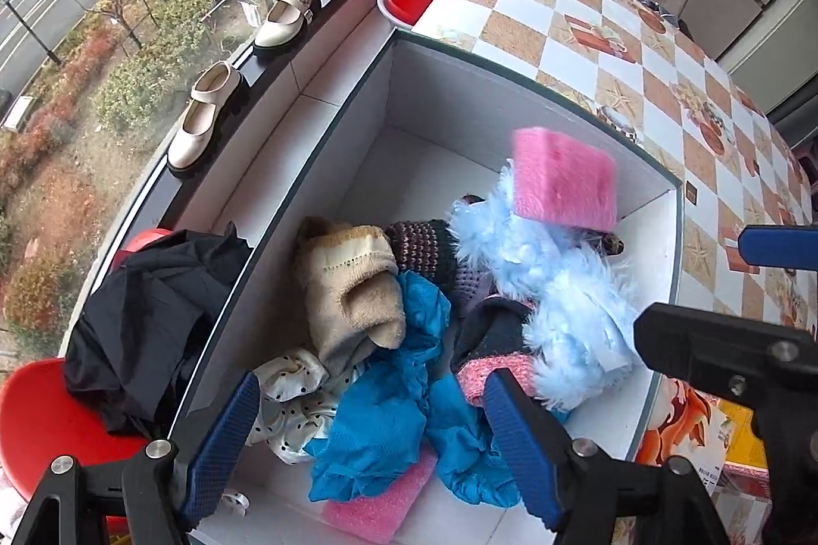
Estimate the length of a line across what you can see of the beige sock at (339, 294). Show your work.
Real span ~ 4.4 cm
Edges: (305, 302), (396, 281)
Apparent span = sqrt((396 - 305)**2 + (302 - 281)**2) = 93 px
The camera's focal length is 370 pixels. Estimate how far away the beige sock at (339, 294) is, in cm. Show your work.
Depth = focal length * real span / apparent span = 370 * 4.4 / 93 = 17.5 cm
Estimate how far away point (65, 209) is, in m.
1.329
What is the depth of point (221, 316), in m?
0.136
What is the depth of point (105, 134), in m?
1.410
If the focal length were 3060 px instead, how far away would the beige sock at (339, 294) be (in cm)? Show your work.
Depth = focal length * real span / apparent span = 3060 * 4.4 / 93 = 144.8 cm
